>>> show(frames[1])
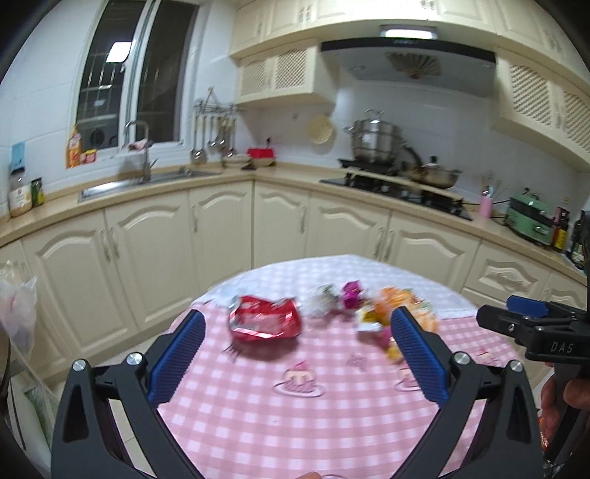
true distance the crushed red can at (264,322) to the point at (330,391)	114 mm
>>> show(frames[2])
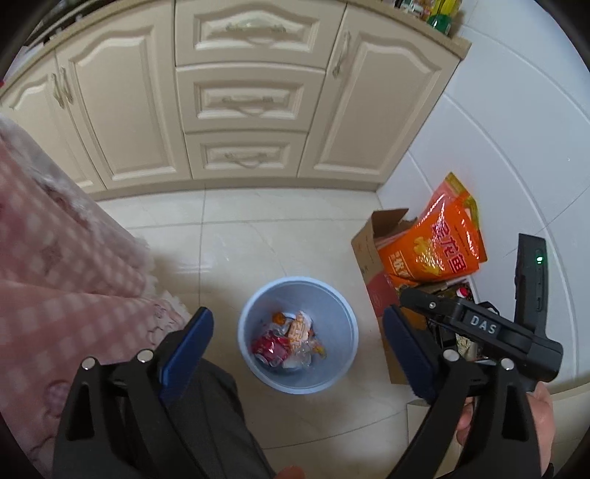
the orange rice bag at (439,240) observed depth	576 mm
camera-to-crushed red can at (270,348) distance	569 mm
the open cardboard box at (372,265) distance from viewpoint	707 mm
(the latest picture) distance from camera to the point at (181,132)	579 mm
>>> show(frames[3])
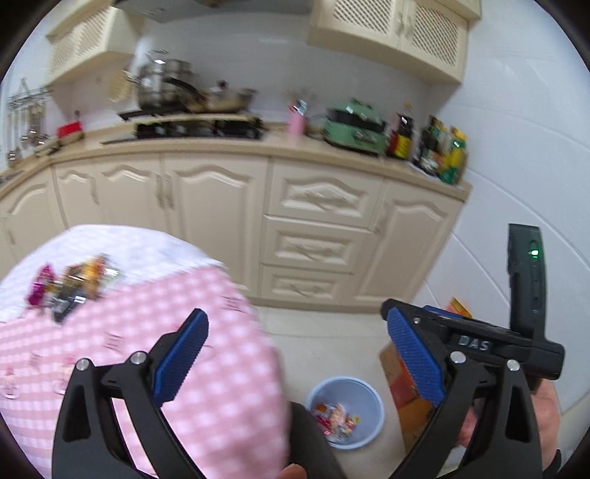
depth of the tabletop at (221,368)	186 mm
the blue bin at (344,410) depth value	681 mm
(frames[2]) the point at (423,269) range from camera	612 mm
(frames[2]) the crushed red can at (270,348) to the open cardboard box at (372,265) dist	408 mm
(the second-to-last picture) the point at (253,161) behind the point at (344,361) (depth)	313 mm
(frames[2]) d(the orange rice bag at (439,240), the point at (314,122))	526 mm
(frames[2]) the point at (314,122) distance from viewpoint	642 mm
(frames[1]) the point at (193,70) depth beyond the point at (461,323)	866 mm
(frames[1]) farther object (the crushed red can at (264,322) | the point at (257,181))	The point at (257,181)
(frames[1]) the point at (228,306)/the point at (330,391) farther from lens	The point at (228,306)
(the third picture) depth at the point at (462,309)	698 mm
